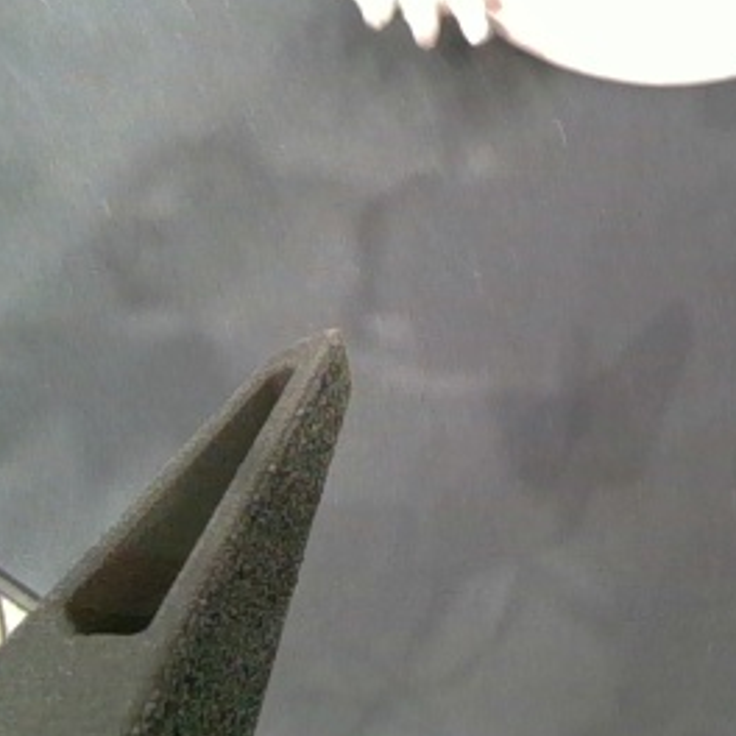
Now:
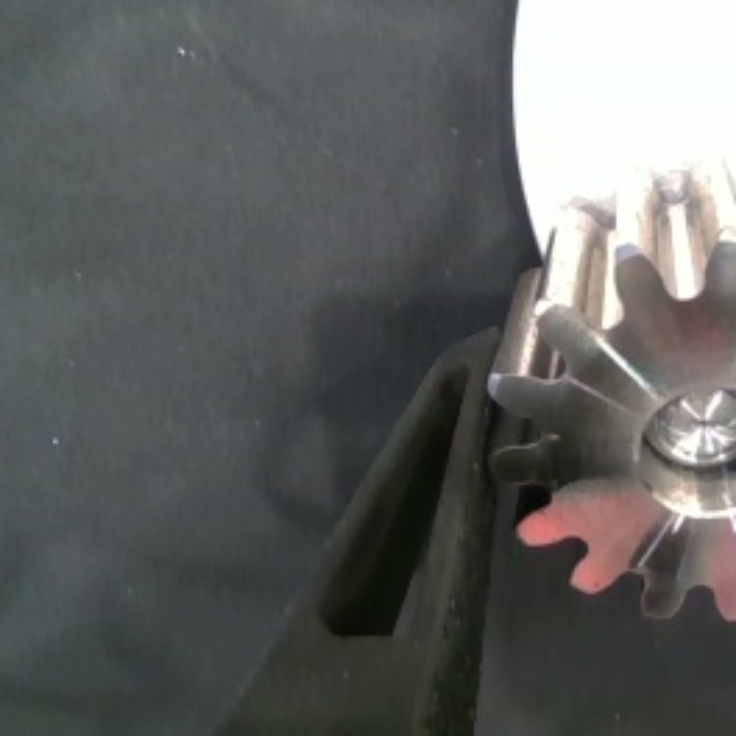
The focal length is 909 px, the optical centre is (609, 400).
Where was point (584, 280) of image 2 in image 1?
out of view
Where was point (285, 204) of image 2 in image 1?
out of view
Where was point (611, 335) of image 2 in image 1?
out of view
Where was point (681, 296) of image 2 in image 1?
out of view
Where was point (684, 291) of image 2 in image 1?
out of view
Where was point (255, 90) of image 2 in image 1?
out of view
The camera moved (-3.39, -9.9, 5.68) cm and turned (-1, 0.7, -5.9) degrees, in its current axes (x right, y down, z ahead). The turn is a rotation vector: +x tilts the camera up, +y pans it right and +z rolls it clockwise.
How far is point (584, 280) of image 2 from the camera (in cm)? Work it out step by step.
Same point in image 1: out of view, so can't triangulate
Estimated depth ~ 10.4 cm
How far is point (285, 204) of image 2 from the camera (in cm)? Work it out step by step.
Same point in image 1: out of view, so can't triangulate
Estimated depth ~ 12.9 cm
